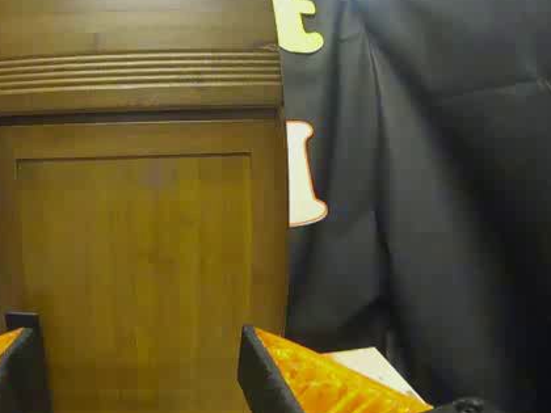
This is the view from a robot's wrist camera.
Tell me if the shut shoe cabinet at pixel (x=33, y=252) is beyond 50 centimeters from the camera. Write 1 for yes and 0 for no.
0
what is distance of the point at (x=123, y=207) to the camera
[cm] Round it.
approximately 35 centimeters
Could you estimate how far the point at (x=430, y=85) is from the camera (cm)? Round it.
approximately 95 centimeters
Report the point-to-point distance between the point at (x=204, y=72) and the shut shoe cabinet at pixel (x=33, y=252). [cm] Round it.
approximately 24 centimeters
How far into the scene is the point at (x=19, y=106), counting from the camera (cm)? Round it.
approximately 30 centimeters
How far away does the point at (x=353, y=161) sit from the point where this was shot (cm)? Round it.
approximately 118 centimeters
